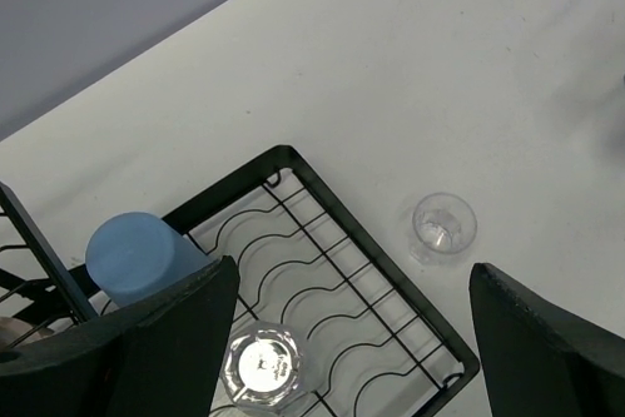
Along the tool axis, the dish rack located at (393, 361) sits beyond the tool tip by 111 mm.
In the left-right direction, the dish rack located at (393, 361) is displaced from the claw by 26 mm right.
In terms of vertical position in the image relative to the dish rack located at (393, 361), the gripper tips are further up.
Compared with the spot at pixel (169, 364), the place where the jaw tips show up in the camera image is higher.
